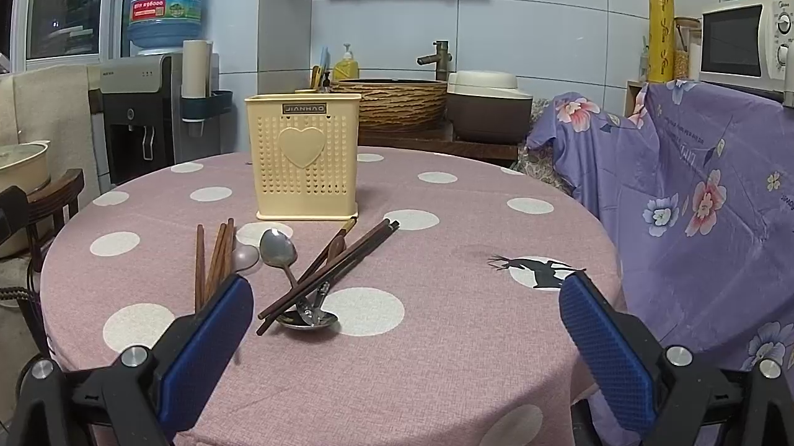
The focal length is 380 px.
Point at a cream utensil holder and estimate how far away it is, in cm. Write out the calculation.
Pixel: (302, 137)
Edges: (252, 157), (356, 157)
Apparent span = 356 − 252 = 104 px
Physical span ≈ 13.1 cm
Depth = focal length × physical span ÷ apparent span = 380 × 13.1 ÷ 104 = 47.9 cm
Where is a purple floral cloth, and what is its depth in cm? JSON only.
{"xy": [719, 224], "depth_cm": 58.7}
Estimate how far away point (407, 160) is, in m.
0.795
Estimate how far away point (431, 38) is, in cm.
140.1
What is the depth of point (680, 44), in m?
1.022
